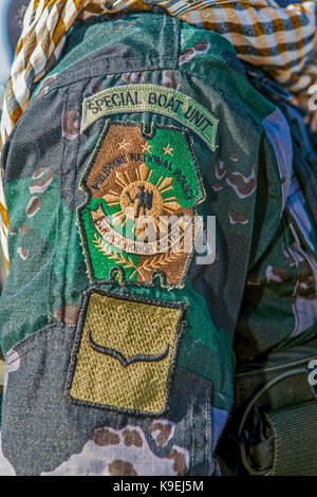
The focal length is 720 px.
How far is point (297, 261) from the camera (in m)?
0.56
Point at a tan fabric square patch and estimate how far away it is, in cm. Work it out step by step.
Pixel: (125, 353)
Endpoints: (110, 408), (140, 299)
Apparent span = sqrt((140 - 110)**2 + (408 - 299)**2) = 113 px
Real span ~ 6.7 cm
Distance from the camera = focal length * real span / apparent span = 720 * 6.7 / 113 = 42.7 cm
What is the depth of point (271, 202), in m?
0.53
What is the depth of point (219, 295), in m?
0.49
